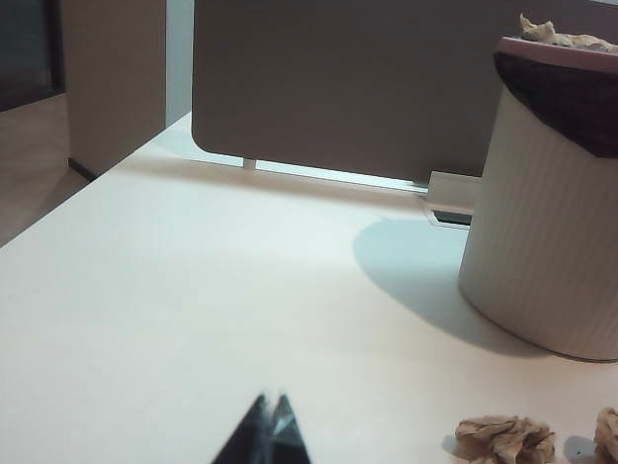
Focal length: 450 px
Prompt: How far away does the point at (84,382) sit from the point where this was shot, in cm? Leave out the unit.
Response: 32.2

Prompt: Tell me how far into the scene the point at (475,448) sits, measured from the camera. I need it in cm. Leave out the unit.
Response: 29.6

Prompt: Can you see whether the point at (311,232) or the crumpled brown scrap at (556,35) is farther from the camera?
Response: point at (311,232)

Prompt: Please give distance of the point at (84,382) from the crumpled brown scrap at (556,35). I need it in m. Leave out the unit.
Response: 0.535

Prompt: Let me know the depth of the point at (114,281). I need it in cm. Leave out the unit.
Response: 43.9

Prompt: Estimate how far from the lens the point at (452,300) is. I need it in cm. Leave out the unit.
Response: 49.0

